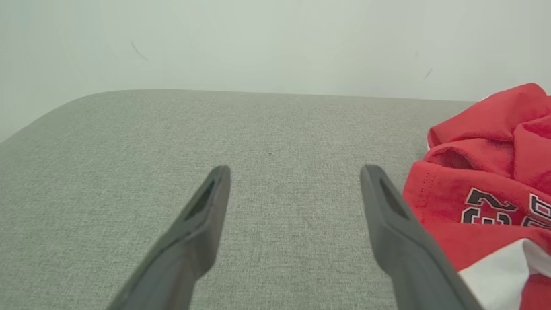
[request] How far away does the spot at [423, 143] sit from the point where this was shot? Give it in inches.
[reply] 12.9 inches
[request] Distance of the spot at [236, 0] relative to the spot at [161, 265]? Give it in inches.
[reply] 23.0 inches
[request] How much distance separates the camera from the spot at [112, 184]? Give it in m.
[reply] 0.275 metres
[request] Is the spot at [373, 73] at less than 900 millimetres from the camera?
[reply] yes
